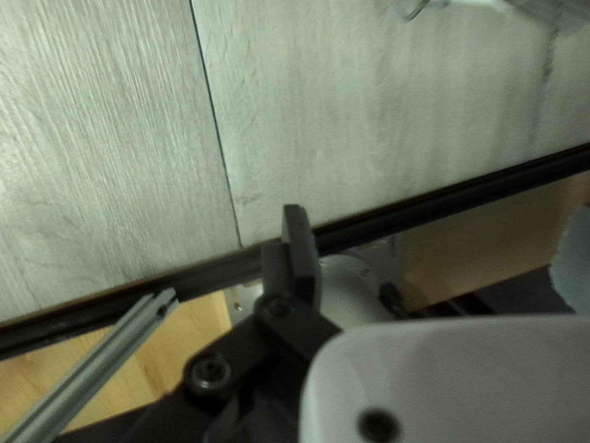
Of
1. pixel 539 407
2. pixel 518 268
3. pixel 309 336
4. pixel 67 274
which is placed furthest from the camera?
pixel 518 268

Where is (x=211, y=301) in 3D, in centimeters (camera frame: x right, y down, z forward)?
(-8.0, 7.6, 41.7)

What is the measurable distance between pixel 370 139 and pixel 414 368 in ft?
1.081

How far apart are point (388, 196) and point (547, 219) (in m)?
0.220

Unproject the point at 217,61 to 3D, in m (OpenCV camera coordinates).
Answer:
(-0.055, -0.114, 0.311)

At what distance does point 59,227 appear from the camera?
327 millimetres

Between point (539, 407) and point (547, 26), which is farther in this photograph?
point (547, 26)

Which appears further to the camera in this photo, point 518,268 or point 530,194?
point 518,268

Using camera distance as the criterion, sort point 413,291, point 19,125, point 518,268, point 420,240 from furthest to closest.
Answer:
1. point 518,268
2. point 413,291
3. point 420,240
4. point 19,125

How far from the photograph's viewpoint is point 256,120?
343 mm

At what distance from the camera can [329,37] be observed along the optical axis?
33.2 cm

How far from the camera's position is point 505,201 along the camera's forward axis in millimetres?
489

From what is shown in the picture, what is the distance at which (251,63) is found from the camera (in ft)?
1.051

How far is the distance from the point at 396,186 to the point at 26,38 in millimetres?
320

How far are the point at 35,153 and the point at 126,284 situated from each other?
0.440 ft

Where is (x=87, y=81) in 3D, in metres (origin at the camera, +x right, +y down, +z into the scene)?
(-0.139, -0.094, 0.285)

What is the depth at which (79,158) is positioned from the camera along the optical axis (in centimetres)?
30.8

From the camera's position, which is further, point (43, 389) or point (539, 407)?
point (43, 389)

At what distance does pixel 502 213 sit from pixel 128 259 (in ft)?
1.268

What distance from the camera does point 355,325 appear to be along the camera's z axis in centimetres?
36.0

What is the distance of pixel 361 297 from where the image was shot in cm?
37.9

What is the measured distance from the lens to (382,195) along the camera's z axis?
1.399ft

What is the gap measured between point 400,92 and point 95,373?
32.4cm
